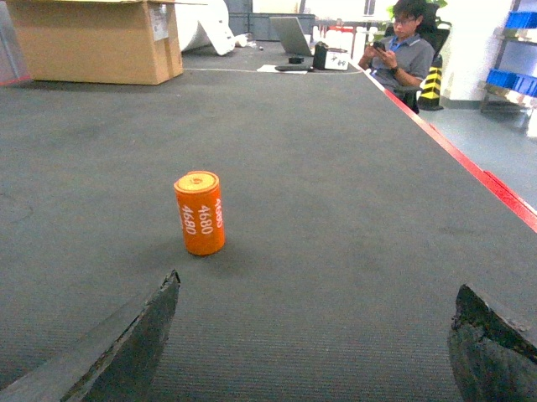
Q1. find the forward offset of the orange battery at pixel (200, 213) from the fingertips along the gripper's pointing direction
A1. 214 millimeters in the pointing direction.

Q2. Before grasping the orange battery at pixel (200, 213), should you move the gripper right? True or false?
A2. false

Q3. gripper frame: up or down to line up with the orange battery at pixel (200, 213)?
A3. Move down.

